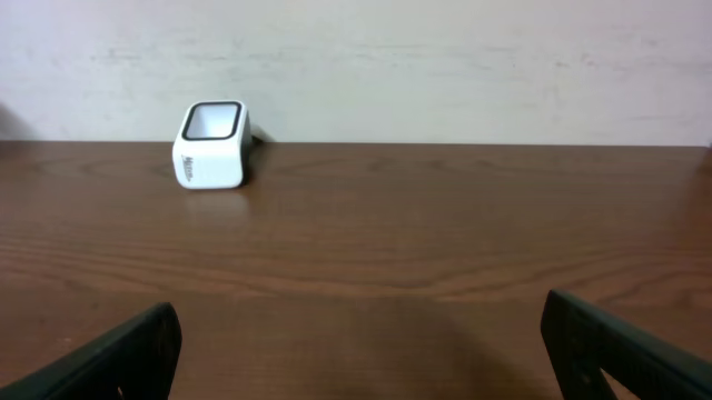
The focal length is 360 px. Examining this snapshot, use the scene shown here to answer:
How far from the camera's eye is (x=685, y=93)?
1.790 ft

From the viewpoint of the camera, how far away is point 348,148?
58.8cm

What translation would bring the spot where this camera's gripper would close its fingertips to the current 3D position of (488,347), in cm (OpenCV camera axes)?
(10.3, 7.8, 17.7)

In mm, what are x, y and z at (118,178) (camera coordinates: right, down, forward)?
(-334, -29, 511)

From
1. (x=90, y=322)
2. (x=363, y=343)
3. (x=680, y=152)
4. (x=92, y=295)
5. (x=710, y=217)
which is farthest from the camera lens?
(x=680, y=152)

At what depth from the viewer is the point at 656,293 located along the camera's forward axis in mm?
314

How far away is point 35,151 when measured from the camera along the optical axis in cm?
59.4

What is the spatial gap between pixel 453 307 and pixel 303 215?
0.666 feet

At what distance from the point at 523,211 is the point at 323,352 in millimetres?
292

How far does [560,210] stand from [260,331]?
362mm

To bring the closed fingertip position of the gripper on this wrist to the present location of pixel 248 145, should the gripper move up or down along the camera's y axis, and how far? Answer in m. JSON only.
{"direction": "up", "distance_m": 0.113}

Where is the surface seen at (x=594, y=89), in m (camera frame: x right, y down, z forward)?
(0.370, -0.167, 0.547)

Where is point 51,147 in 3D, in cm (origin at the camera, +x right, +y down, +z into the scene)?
(-51.5, -8.8, 61.1)

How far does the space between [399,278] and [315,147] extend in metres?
0.32

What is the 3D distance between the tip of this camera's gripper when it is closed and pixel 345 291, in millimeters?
234

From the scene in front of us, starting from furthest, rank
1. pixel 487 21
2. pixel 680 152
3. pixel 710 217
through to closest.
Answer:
pixel 680 152 > pixel 487 21 > pixel 710 217

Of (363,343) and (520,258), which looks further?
(520,258)

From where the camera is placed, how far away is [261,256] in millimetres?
367

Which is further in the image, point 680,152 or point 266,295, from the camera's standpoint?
point 680,152

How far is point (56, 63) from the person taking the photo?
0.56m

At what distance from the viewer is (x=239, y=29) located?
52.5cm

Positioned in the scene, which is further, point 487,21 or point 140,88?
point 140,88

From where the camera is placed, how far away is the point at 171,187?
488mm

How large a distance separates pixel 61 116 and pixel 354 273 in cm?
60.2

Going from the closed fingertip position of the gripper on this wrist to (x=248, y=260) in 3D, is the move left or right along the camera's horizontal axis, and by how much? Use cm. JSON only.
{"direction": "left", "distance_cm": 10.4}

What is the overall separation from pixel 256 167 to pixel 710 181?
632mm

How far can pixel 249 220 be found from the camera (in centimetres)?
42.0
